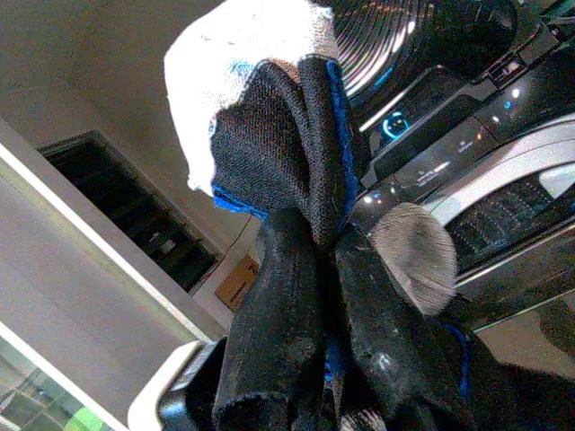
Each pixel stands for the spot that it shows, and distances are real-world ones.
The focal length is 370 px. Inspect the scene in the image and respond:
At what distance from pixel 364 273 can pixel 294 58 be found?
0.191 feet

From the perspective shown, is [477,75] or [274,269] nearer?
[274,269]

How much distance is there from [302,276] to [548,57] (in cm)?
53.4

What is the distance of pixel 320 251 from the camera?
0.079 m

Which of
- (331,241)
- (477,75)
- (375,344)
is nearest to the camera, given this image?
(375,344)

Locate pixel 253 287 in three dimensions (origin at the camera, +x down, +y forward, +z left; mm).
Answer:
(14, 69, 6)

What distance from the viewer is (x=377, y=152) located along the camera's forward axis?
24.77 inches

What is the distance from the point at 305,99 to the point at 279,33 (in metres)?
0.026

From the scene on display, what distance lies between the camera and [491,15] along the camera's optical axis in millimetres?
488

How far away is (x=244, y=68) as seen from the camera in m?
0.101

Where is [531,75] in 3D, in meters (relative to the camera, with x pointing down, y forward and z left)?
(-0.176, 0.461, -0.313)

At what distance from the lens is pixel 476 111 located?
0.526 metres

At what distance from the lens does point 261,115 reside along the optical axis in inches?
3.77

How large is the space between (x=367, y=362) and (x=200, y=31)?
109 millimetres

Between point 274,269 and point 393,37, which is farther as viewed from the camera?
point 393,37

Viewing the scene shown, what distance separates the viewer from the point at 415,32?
56.4 cm

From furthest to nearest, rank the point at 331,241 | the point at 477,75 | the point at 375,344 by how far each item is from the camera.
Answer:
1. the point at 477,75
2. the point at 331,241
3. the point at 375,344

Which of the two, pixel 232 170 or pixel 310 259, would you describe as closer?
pixel 310 259

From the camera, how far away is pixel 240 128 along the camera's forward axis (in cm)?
9.9

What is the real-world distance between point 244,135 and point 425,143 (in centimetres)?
54.7

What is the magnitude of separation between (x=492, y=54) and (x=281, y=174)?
0.559m

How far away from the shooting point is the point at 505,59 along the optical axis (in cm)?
48.7

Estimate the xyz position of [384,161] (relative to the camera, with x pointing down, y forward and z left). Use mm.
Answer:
(-88, 618, -167)
